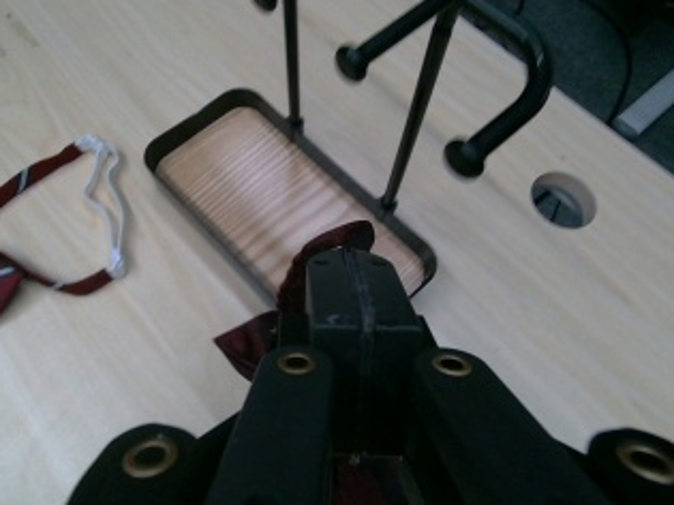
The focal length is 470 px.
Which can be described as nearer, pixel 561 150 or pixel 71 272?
pixel 71 272

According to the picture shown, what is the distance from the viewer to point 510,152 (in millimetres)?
377

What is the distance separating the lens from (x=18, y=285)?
0.295 metres

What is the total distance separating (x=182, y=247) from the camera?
1.042ft

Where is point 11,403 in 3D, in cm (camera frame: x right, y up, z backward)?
(-19.8, -9.2, -26.6)

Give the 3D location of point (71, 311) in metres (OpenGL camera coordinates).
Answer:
(-0.175, -0.039, -0.292)

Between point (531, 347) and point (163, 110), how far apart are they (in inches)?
12.68

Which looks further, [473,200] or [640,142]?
[640,142]

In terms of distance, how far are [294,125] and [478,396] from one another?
291 millimetres

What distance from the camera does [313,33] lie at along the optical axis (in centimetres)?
40.9

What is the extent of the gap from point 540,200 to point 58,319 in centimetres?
36.0

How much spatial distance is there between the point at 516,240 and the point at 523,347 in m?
0.078

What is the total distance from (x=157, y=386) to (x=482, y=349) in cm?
20.8

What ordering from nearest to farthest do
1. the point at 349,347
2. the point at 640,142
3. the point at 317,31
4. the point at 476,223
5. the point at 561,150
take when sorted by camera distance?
the point at 349,347 < the point at 476,223 < the point at 561,150 < the point at 317,31 < the point at 640,142

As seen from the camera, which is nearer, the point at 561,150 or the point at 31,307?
the point at 31,307

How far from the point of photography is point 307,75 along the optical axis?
388 mm

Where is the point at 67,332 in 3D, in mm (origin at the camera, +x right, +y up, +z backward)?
(-174, -52, -286)

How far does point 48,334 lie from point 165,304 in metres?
0.077

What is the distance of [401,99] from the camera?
1.273 ft

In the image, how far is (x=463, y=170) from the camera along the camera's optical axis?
13.8cm

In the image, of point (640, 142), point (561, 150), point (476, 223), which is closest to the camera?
point (476, 223)

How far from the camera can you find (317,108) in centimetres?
37.6

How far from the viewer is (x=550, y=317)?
325 millimetres
